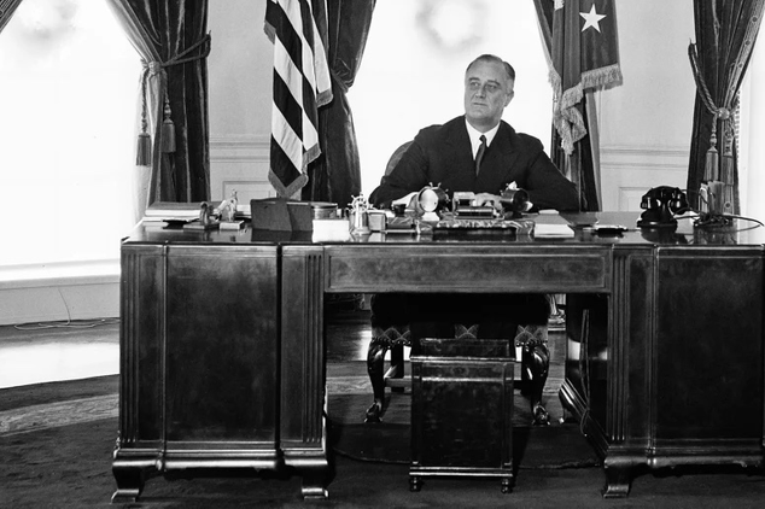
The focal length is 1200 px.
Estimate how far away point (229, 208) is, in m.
4.176
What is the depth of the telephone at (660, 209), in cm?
431.2
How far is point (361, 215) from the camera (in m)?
3.930
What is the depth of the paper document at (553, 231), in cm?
393.0
